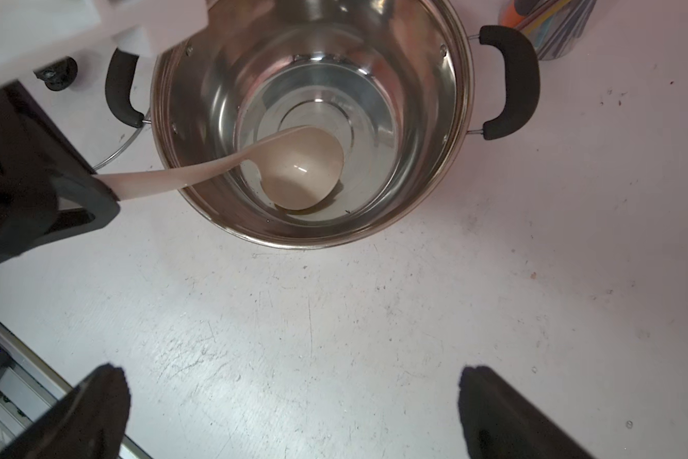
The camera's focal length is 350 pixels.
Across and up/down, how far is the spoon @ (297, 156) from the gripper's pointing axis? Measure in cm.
The alignment correction needed for the spoon @ (297, 156) in the gripper's own frame is 0.5 centimetres to the left and 4.3 centimetres down.
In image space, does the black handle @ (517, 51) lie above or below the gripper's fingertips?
The black handle @ (517, 51) appears above the gripper's fingertips in the 2D image.
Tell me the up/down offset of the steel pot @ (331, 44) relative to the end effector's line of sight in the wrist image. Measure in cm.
Offset is 4.9 centimetres up.
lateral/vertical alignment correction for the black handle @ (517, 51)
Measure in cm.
16.1 centimetres to the right and 5.9 centimetres up, then it's aligned.
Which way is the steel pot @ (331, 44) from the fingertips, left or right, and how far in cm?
It comes to 3.4 centimetres to the right.
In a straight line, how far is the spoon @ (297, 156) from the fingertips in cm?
Approximately 27.5 centimetres.
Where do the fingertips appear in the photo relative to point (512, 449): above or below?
The fingertips appear above point (512, 449) in the photo.
